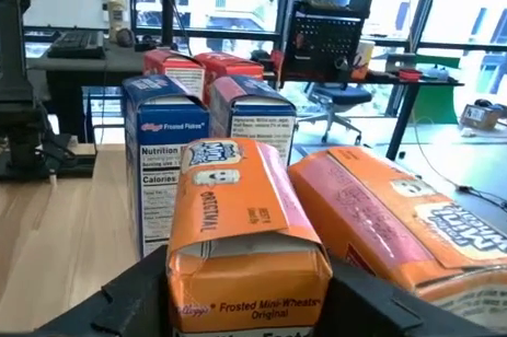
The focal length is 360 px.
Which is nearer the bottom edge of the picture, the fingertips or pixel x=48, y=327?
Pixel x=48, y=327

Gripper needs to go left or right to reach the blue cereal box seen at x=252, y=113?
Right

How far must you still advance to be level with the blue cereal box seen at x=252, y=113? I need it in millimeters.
108 mm

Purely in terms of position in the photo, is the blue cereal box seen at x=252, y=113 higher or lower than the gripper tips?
Higher

